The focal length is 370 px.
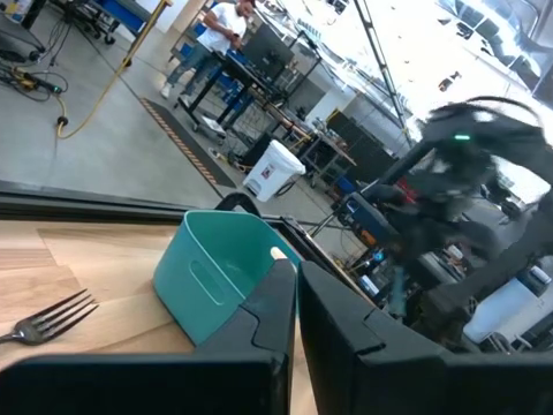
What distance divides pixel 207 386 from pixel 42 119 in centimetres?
278.9

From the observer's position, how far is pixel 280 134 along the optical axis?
4.900m

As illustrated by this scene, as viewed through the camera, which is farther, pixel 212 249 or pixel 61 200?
pixel 212 249

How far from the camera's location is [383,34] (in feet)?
14.762

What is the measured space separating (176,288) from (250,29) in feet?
14.527

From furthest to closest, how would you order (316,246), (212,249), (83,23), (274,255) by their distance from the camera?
(83,23) > (316,246) > (274,255) > (212,249)

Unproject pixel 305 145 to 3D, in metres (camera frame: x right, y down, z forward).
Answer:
(0.378, -0.802, 4.906)

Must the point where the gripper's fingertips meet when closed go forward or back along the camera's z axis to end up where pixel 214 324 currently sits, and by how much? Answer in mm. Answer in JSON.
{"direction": "forward", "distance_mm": 208}

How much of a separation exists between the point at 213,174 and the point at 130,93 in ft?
4.380

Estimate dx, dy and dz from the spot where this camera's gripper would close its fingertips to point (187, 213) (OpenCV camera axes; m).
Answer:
(-0.092, -0.014, 0.248)

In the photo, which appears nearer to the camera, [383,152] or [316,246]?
[316,246]

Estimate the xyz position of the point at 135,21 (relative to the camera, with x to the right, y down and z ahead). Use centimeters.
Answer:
(-159.7, -210.3, 415.3)

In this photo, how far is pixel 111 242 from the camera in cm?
37.5

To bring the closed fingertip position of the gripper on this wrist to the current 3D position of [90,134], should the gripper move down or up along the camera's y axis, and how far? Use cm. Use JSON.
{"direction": "up", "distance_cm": 54.6}

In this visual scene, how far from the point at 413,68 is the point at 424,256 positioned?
4.567 metres

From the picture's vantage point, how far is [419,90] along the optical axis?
15.029ft

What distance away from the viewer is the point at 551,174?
572 mm

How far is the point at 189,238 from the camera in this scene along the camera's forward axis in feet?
1.098

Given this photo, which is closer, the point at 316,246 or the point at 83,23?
the point at 316,246

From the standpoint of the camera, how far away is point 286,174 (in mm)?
4102

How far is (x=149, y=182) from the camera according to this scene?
106.43 inches

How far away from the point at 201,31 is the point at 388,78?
231.4cm

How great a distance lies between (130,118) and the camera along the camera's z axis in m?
3.420

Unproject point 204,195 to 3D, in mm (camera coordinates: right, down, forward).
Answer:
(-633, -105, 3254)

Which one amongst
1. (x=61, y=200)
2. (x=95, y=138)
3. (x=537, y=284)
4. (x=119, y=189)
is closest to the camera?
(x=61, y=200)

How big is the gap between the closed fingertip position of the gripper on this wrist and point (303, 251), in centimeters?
70.9

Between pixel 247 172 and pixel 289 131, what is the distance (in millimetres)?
776
